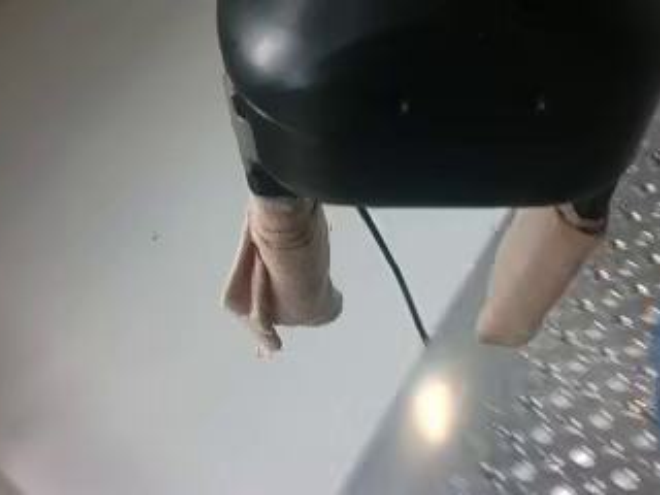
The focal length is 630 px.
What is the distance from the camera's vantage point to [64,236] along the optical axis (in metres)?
1.476

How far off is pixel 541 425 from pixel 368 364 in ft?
2.652

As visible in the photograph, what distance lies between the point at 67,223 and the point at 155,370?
47.5 centimetres

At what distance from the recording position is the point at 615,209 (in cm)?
34.1

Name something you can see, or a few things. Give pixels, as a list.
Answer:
- thin black wire (401, 279)

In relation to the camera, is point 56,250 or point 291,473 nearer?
point 291,473

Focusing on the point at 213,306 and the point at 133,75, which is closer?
the point at 213,306

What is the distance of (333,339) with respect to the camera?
3.738 feet

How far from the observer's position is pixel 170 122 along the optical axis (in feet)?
5.127

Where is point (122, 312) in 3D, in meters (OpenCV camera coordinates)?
(-0.422, 0.134, 1.319)

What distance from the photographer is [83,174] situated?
1.562 m

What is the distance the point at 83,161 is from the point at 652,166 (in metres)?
1.472

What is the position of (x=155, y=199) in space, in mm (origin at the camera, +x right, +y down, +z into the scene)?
(-389, -108, 1449)

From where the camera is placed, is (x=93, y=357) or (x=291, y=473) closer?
(x=291, y=473)

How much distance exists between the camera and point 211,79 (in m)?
1.600

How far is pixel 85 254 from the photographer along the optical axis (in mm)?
1428

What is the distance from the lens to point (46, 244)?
147.9cm

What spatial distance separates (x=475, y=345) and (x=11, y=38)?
6.709 ft
